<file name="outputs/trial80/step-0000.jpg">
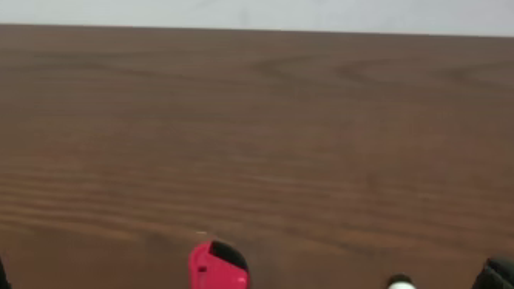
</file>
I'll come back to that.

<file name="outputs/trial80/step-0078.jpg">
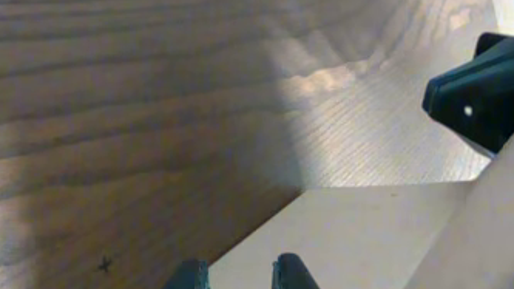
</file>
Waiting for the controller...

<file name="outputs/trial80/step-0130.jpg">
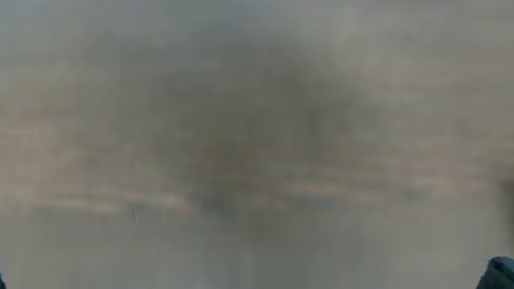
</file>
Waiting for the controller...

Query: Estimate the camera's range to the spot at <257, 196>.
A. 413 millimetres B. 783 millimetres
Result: A. 413 millimetres
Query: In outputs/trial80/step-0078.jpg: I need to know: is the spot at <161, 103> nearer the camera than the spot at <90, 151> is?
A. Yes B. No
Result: B. No
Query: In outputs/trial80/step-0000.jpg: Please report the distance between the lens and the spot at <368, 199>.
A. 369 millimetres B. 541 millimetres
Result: A. 369 millimetres
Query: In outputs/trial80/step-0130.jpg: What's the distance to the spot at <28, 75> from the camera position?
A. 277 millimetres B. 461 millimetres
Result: B. 461 millimetres
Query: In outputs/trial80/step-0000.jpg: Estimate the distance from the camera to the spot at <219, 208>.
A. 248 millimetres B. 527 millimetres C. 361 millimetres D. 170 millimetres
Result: C. 361 millimetres
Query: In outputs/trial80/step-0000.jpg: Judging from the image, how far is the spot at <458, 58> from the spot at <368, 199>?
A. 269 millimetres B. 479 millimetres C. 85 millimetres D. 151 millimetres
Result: A. 269 millimetres
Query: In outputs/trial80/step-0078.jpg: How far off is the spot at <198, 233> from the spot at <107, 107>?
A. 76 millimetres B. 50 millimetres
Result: A. 76 millimetres
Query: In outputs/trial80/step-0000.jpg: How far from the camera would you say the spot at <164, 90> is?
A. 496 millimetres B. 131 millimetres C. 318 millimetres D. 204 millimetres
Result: A. 496 millimetres
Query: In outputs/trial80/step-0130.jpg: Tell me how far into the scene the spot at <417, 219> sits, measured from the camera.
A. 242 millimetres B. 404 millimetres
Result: B. 404 millimetres
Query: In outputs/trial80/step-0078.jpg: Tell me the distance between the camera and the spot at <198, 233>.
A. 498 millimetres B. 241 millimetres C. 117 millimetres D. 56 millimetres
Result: B. 241 millimetres
